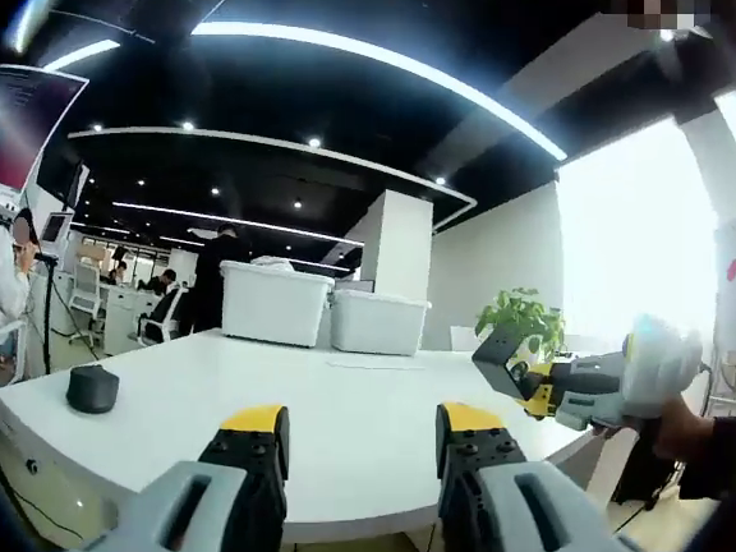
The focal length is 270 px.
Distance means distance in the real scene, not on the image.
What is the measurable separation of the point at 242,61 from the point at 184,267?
4.199 meters

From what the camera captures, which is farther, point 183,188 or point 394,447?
point 183,188

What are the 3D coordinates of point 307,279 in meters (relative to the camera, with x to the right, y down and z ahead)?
(-0.220, 0.012, 0.962)

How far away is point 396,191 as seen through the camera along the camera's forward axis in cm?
364.8

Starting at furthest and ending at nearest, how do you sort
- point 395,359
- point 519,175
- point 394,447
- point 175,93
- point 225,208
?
point 225,208, point 519,175, point 175,93, point 395,359, point 394,447

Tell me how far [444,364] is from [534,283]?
2289 millimetres

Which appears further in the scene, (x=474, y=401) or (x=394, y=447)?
(x=474, y=401)

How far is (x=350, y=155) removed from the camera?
3020mm

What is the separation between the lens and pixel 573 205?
2170 mm

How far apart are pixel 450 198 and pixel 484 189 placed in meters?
0.532

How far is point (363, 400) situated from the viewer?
412 millimetres

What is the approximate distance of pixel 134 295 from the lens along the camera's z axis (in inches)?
77.52

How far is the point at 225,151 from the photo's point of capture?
2911 mm

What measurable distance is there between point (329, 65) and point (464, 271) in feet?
10.502

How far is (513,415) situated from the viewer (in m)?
0.332

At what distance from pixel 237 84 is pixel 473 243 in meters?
3.657

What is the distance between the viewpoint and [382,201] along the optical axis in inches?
137.57

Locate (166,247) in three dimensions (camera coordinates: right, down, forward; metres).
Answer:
(-4.150, -0.596, 4.416)

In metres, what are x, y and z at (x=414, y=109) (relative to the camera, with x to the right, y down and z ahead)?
(0.465, -1.638, 2.263)

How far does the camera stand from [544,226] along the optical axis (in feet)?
8.244

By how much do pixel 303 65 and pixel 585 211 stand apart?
3025 mm

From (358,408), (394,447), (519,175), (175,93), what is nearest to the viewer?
(394,447)

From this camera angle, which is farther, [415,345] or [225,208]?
[225,208]
